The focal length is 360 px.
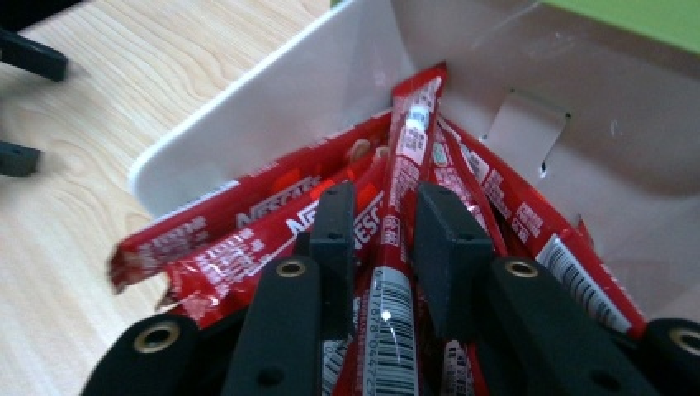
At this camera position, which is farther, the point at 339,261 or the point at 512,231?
the point at 512,231

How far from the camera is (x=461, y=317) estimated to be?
75 mm

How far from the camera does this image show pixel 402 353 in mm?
79

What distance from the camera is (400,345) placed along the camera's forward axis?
79mm

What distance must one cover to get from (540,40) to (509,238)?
0.233 ft

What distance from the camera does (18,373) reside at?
17.1 centimetres

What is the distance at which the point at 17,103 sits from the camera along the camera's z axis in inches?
10.86

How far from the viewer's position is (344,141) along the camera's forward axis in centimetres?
14.6

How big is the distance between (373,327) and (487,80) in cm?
12.0

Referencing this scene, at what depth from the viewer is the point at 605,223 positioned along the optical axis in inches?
6.22

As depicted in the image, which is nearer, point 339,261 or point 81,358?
point 339,261

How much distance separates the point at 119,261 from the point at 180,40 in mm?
279

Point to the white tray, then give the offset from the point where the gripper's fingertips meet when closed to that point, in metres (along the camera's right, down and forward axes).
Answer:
(273,99), offset (-0.034, -0.039, 0.006)

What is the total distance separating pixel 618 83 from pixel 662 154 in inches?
1.23

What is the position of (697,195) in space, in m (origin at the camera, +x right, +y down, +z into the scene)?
(0.119, -0.001, 0.122)

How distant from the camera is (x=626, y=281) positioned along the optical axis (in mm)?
147

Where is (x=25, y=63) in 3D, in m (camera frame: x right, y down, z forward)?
(-0.244, -0.101, 0.270)

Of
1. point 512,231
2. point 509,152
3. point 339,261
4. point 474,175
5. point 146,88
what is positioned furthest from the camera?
point 146,88
